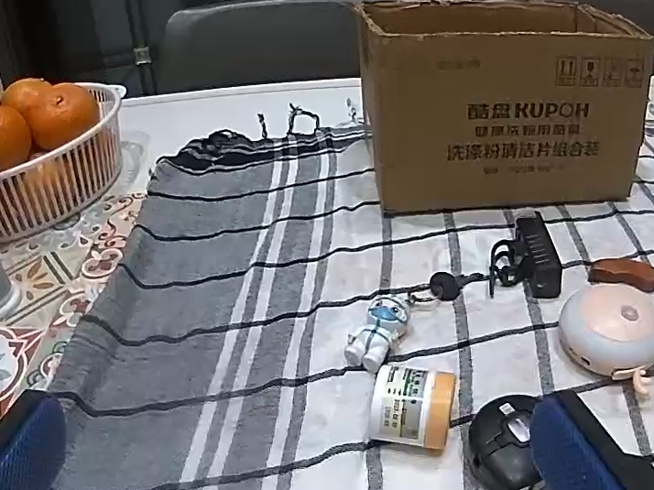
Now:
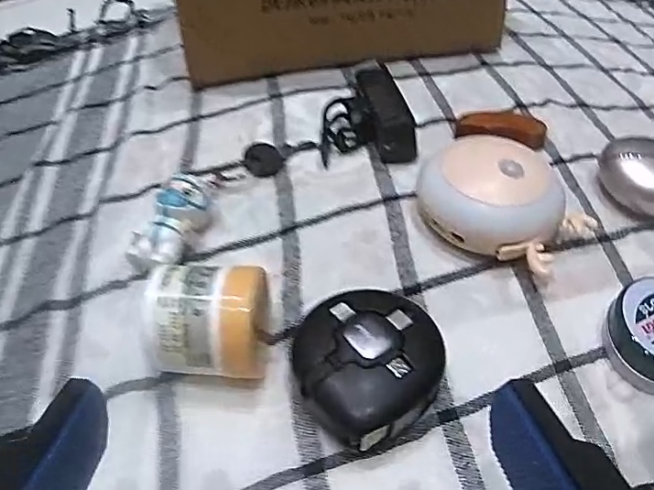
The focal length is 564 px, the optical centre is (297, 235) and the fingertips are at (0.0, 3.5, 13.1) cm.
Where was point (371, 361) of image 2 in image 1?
[524, 443]
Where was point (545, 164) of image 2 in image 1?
out of view
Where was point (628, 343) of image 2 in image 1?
out of view
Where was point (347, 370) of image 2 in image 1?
[508, 448]
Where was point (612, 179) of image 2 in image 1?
out of view
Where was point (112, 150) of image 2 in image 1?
[320, 261]
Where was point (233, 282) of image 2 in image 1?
[439, 383]
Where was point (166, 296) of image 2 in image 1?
[392, 388]
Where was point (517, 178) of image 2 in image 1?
[632, 320]
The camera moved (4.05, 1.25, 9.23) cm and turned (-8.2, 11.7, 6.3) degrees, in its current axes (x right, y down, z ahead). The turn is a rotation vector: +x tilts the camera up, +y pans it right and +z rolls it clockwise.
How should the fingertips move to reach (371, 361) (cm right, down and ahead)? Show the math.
In image 1: (524, 443)
Lens distortion: too large to triangulate
Depth by eye ~ 17.9 cm
Right of the camera = (x - centre x) * depth / focal length = (371 - 297) * 17.9 / 564 = 2.3 cm
Down from the camera = (y - centre y) * depth / focal length = (361 - 235) * 17.9 / 564 = 4.0 cm
Offset = (right, down, depth) - fingertips = (2.3, 4.0, 17.9) - (0.0, 3.5, 13.1) = (2.3, 0.5, 4.8) cm
Is that point where the fingertips would close? no
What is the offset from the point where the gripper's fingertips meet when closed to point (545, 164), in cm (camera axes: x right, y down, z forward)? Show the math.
In image 1: out of view, so can't triangulate
Depth by eye ~ 24.6 cm
Right of the camera ~ 11.7 cm
Down from the camera ~ -3.3 cm
Offset = (right, down, depth) - fingertips = (11.7, -3.3, 24.6) - (0.0, 3.5, 13.1) = (11.7, -6.8, 11.5) cm
Is that point where the fingertips would close? no
